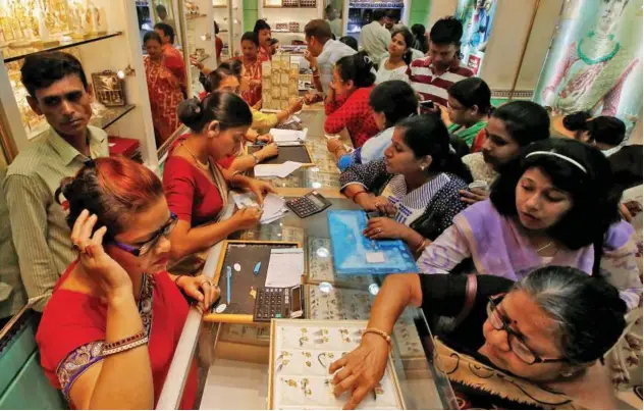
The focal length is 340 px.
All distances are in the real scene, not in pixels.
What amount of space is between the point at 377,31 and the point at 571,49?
2451 mm

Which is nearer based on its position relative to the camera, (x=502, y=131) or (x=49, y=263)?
(x=49, y=263)

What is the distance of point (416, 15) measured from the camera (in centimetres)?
715

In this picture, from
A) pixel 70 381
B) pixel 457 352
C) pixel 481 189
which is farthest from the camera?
pixel 481 189

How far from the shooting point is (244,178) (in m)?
1.98

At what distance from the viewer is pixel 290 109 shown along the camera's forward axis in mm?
3133

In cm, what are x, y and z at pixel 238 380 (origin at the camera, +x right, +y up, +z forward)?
(-25, -53, 103)

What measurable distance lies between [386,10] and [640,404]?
7.33m

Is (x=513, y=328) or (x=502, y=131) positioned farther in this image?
(x=502, y=131)

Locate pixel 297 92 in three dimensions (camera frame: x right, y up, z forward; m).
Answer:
(-0.24, 1.07, 3.27)

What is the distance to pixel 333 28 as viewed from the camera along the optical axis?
660 centimetres

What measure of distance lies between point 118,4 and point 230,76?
0.78 meters

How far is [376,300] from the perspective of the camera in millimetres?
1064

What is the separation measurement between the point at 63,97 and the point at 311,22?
299cm

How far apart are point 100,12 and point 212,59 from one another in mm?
2364

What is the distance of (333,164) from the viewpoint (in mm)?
2393

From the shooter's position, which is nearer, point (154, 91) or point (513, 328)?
point (513, 328)

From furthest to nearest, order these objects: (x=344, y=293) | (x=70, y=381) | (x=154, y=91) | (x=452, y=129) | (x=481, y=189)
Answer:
(x=154, y=91), (x=452, y=129), (x=481, y=189), (x=344, y=293), (x=70, y=381)

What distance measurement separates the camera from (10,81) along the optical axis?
4.69 ft

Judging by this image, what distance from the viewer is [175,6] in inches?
126

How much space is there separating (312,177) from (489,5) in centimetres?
406

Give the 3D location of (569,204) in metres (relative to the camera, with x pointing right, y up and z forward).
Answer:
(0.84, 0.00, 1.17)

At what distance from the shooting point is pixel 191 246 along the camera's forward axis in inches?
54.4
